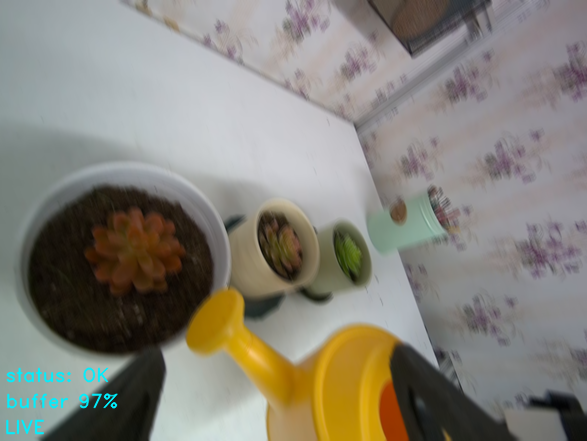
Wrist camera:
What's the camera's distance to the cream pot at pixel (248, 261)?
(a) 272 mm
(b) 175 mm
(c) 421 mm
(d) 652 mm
(a)

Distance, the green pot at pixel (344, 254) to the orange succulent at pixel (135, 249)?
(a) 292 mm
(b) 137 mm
(a)

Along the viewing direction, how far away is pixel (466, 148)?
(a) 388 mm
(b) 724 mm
(b)

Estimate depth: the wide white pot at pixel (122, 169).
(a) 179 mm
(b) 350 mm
(a)

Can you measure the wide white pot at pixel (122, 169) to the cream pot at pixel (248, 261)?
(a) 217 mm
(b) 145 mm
(b)

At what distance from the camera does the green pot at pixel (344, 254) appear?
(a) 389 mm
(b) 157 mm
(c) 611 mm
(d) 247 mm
(a)

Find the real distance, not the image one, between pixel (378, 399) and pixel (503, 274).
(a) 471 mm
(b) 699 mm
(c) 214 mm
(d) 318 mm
(b)

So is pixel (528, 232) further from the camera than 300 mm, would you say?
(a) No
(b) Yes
(b)

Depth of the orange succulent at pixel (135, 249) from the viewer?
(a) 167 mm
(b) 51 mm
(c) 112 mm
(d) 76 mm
(a)

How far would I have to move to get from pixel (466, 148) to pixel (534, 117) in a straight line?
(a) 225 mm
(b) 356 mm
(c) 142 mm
(c)

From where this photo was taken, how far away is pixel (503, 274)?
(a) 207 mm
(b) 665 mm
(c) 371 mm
(b)

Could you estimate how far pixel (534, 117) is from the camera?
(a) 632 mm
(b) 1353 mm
(a)

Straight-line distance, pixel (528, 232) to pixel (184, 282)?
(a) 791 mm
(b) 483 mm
(a)

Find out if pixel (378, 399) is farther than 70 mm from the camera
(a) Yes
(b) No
(a)

